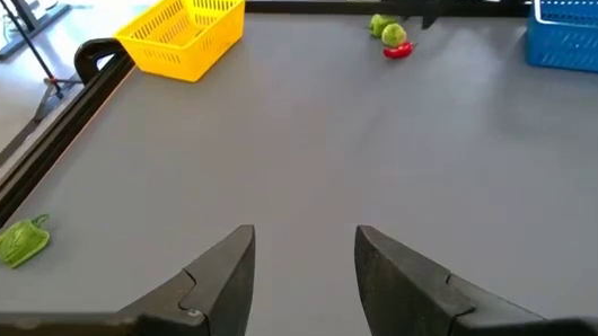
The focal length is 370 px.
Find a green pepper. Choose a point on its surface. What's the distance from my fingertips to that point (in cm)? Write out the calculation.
Where the fingertips would meet: pixel (309, 241), depth ≈ 11.0 cm
Green pepper: pixel (25, 241), depth ≈ 29.8 cm
Forward = object depth - fingertip depth = 29.8 - 11.0 = 18.8 cm
Right of the fingertips ≈ -21.6 cm
Down from the fingertips ≈ 3.4 cm
Distance = √(forward² + right² + down²) = √(18.8² + (-21.6)² + 3.4²) = 28.8 cm
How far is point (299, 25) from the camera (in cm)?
52.9
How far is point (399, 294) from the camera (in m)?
0.075
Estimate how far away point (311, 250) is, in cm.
28.8
